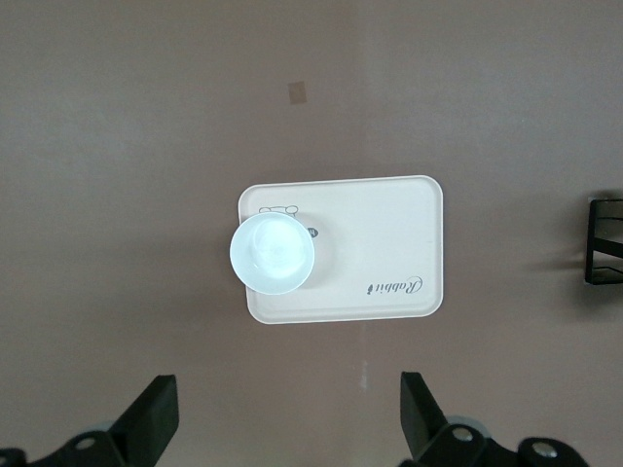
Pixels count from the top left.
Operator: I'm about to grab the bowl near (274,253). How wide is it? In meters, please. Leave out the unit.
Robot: 0.12
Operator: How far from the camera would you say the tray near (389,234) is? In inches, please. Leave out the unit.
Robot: 23
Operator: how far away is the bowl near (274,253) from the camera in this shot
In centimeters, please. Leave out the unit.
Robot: 57
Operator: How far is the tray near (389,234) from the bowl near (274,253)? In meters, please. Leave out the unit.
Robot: 0.18
